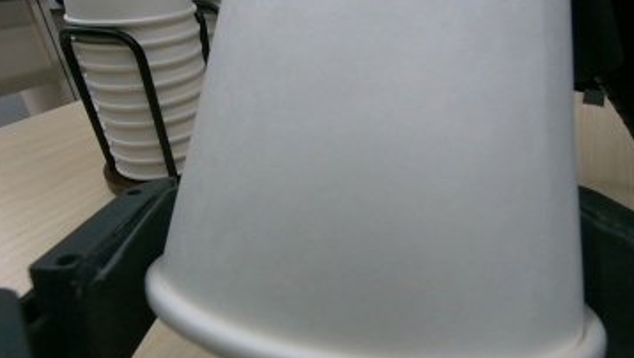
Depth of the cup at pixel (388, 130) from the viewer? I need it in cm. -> 5.7 centimetres.
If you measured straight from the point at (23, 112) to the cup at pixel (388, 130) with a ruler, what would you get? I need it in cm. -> 155.5 centimetres.
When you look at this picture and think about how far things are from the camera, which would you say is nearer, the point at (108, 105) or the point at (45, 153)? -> The point at (108, 105).
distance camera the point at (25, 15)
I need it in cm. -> 108.6 centimetres.
